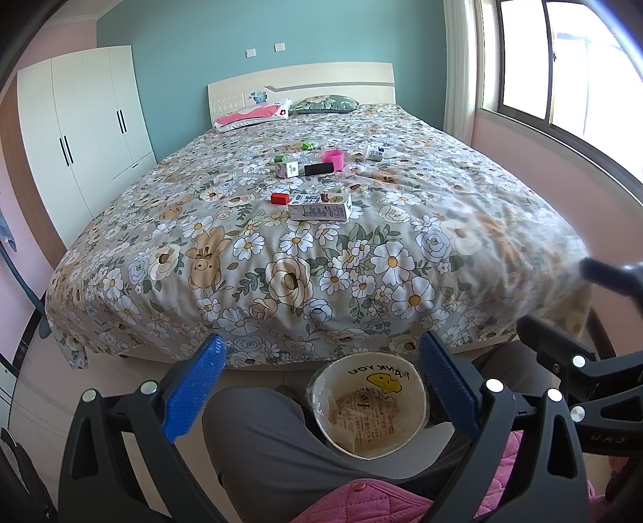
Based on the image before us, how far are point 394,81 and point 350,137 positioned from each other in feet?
4.87

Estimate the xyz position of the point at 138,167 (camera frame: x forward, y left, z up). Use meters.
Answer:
(1.900, 1.986, 1.062)

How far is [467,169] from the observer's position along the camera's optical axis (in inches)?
26.93

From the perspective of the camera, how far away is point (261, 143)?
1137mm

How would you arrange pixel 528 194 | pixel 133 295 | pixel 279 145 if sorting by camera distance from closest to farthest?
pixel 133 295
pixel 528 194
pixel 279 145

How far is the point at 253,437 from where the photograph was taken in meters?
0.27

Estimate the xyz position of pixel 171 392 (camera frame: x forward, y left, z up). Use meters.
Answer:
(0.069, 0.056, -0.046)

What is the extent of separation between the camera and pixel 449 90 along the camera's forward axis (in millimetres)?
1588

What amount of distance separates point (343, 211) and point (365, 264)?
110mm

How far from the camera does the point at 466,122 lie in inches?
61.61

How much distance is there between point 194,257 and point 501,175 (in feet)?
3.08

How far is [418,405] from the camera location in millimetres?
463

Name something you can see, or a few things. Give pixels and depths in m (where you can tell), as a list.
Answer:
- bed (281, 257): 0.426 m
- white bin (368, 406): 0.673 m
- white wardrobe (80, 132)
- red block (279, 197): 0.553 m
- small white box (287, 169): 0.646 m
- window (563, 64)

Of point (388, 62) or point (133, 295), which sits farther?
point (388, 62)

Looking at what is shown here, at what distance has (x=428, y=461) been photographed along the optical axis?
20.84 inches

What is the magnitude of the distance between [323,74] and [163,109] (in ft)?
5.69

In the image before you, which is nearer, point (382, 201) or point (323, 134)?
point (382, 201)

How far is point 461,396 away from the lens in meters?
0.07
